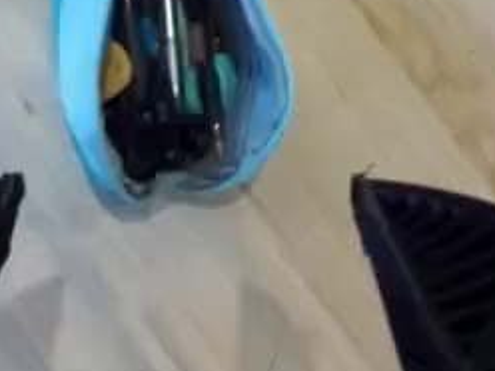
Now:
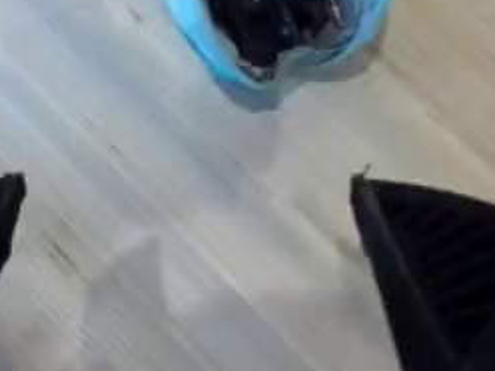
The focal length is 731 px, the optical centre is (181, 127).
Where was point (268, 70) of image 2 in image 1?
[144, 187]
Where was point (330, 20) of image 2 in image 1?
[211, 152]
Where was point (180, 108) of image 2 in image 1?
[51, 205]
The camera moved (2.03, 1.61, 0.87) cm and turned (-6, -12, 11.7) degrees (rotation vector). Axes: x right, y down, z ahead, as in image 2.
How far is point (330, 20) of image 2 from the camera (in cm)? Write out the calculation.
Same point in image 1: (211, 152)
Lens distortion: small
Corrected for the turn = (211, 152) rotated by (6, 12, -11.7) degrees = (364, 52)
Parallax in x = 364 - 330 = 34 px
Pixels from centre = 364 - 181 = 183 px
Depth = (focal length · move right - pixels from centre · move ahead) / parallax = (731 · 2.03 - 183 · 0.87) / 34 = (1483.93 - 159.21) / 34 = 1324.72 / 34 = 39.0 cm
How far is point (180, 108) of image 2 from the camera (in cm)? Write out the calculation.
Same point in image 1: (51, 205)
Lens distortion: small
Corrected for the turn = (51, 205) rotated by (6, 12, -11.7) degrees = (215, 137)
Parallax in x = 215 - 180 = 35 px
Pixels from centre = 215 - 181 = 34 px
Depth = (focal length · move right - pixels from centre · move ahead) / parallax = (731 · 2.03 - 34 · 0.87) / 35 = (1483.93 - 29.58) / 35 = 1454.35 / 35 = 41.6 cm
